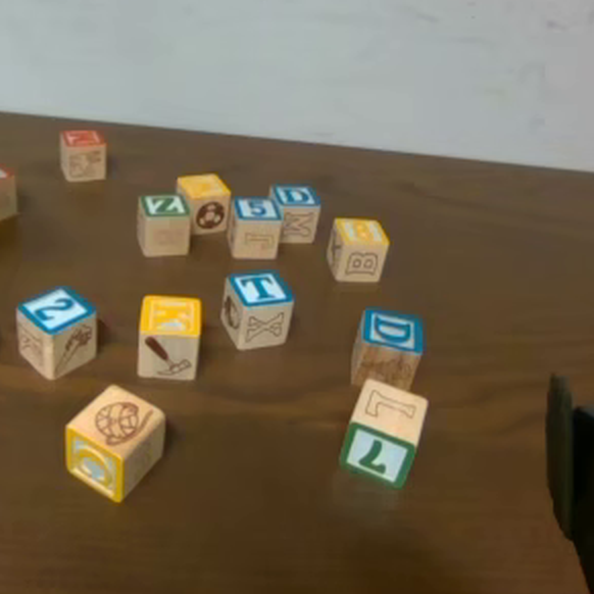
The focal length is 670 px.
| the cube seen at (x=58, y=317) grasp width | 42 millimeters |
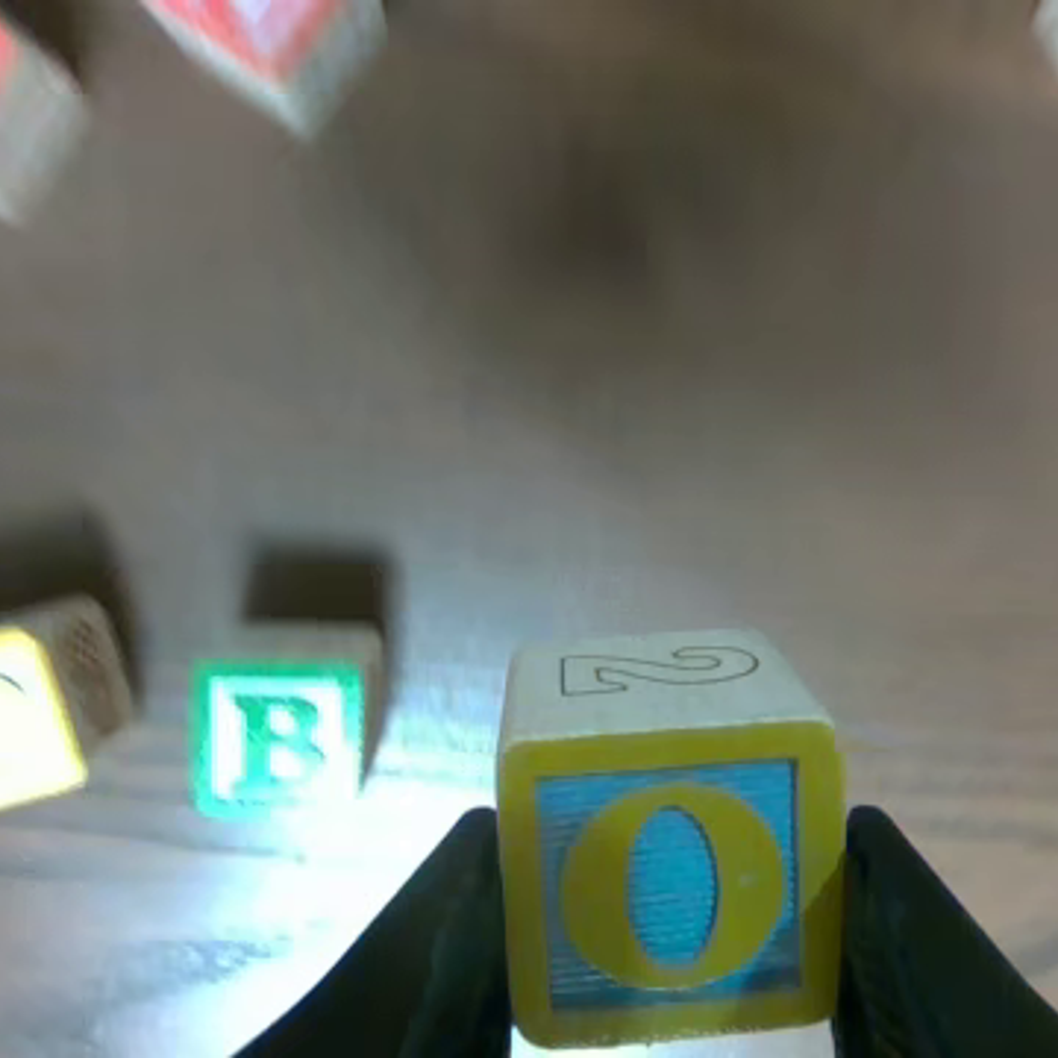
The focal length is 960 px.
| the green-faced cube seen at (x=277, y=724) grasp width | 30 millimeters |
